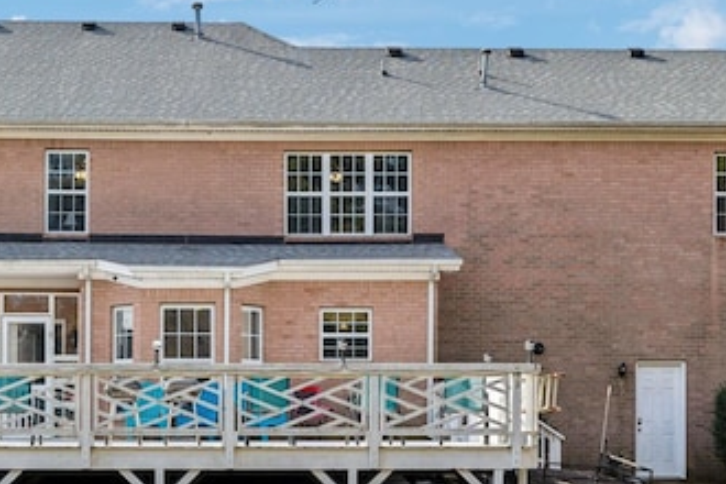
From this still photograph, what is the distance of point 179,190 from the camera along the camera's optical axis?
21783mm

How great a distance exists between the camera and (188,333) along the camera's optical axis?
19.1m

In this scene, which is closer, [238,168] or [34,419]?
[34,419]

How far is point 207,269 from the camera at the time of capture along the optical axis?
61.3ft

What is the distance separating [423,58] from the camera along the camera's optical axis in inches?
992

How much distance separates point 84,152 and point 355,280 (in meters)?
5.57

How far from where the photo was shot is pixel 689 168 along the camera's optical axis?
22336 mm

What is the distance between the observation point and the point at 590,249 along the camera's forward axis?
72.3 feet

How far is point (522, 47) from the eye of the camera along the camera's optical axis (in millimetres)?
25713

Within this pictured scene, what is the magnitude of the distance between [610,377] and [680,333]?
150 cm

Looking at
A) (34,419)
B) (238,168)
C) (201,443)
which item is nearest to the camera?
(201,443)

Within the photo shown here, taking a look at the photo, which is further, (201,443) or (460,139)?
(460,139)

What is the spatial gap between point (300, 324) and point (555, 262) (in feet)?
16.3

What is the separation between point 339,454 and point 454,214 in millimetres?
7896

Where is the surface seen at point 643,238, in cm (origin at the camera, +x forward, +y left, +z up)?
(2212, -497, 5)

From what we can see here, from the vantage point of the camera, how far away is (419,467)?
15104 mm

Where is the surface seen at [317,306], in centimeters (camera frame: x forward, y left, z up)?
(1999, 74, -106)

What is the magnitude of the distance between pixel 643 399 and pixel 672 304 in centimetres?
175

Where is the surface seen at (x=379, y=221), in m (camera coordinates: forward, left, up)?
(22.04, -0.29, 0.37)

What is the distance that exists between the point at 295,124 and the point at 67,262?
4.96 metres

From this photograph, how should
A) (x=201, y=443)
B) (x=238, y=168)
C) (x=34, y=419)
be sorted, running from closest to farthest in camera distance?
(x=201, y=443) → (x=34, y=419) → (x=238, y=168)

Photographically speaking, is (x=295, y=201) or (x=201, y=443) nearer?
(x=201, y=443)

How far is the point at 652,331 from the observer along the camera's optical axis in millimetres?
21956
